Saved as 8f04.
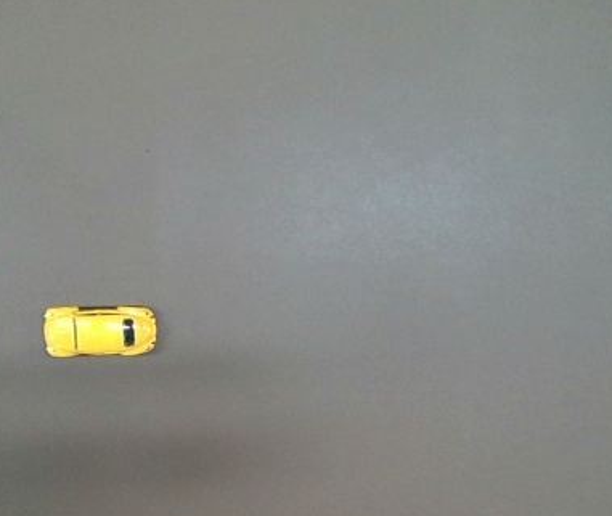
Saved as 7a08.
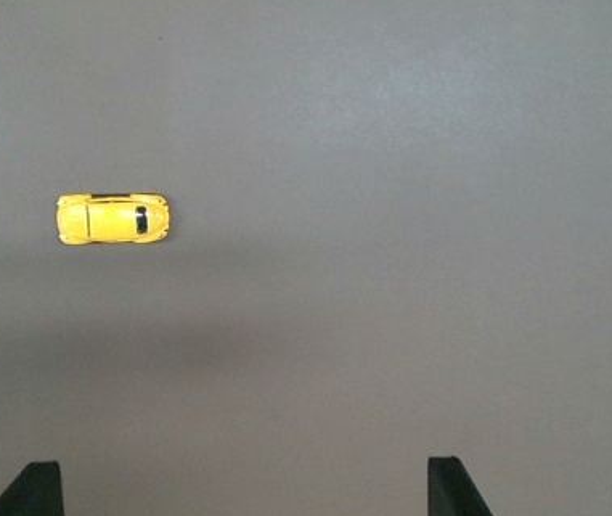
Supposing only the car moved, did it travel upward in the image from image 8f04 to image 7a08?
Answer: yes
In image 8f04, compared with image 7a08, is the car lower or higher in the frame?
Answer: lower
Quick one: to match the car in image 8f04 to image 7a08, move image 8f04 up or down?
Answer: up
